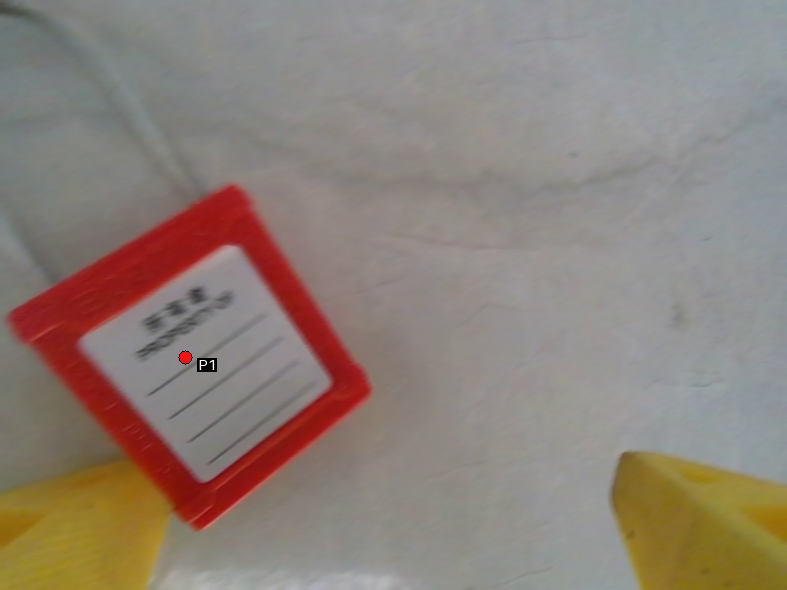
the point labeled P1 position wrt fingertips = 3 cm left, then 3 cm up, then 0 cm back
